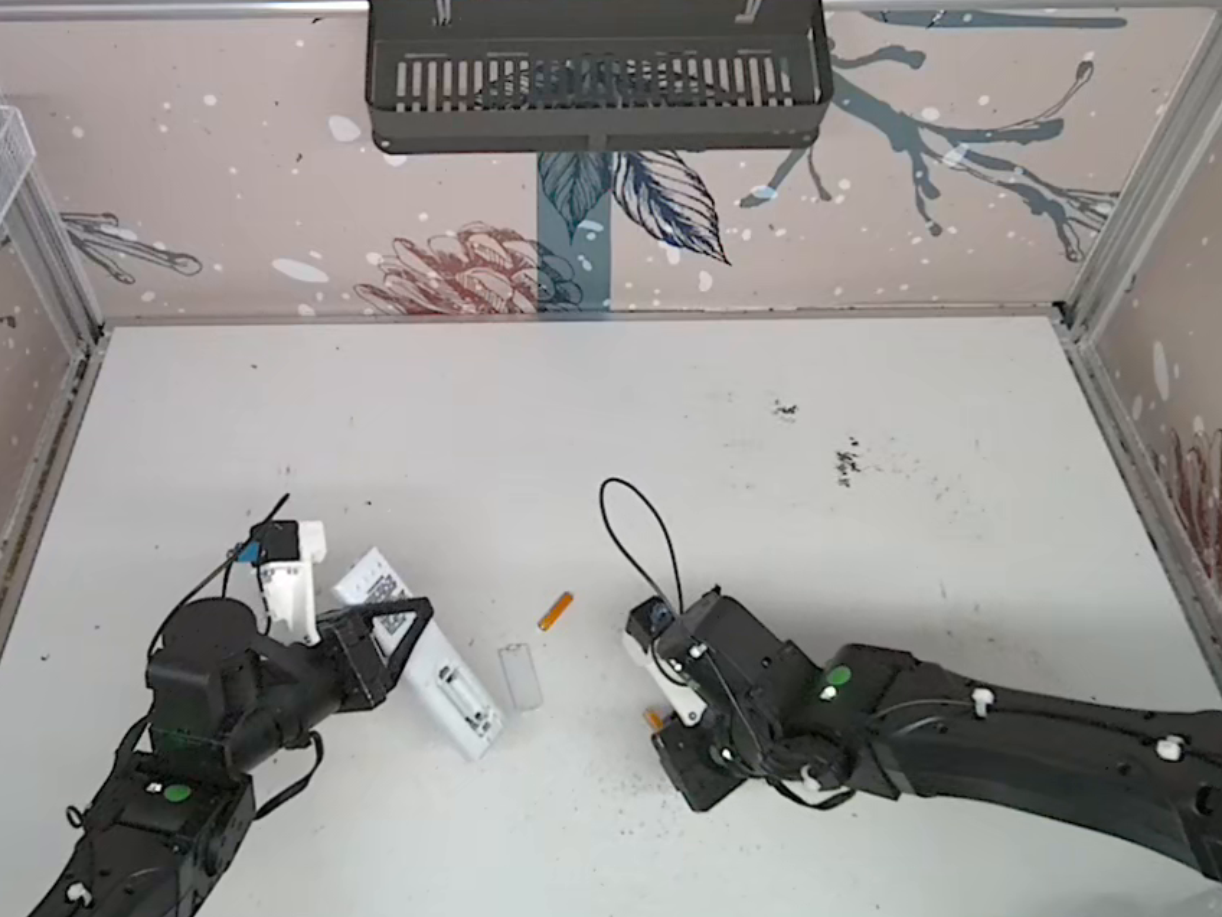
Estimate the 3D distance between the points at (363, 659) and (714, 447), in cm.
51.7
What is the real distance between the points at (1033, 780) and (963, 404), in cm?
69.4
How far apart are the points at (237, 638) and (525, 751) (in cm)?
35.4
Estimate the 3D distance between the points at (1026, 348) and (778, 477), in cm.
36.7
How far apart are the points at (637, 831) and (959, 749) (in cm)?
37.6
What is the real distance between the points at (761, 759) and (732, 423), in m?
0.514
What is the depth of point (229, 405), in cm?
118.9
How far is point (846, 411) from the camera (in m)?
1.160
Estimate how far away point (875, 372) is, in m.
1.195
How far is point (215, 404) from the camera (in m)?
1.191
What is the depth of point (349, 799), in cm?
88.8
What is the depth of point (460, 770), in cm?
89.9
